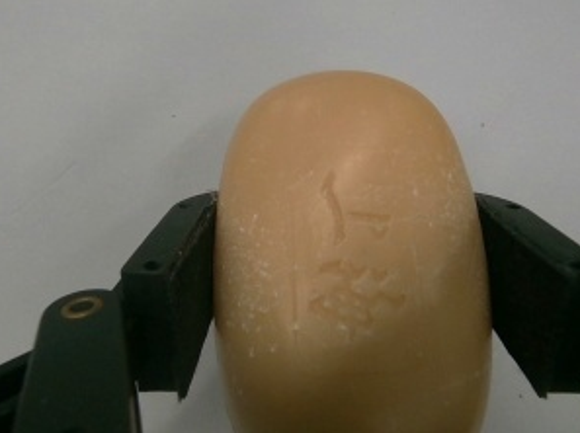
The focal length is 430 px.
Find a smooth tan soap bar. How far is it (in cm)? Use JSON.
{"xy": [354, 322], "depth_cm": 7.1}
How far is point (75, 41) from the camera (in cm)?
15.7
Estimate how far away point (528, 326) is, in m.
0.076
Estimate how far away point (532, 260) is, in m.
0.074
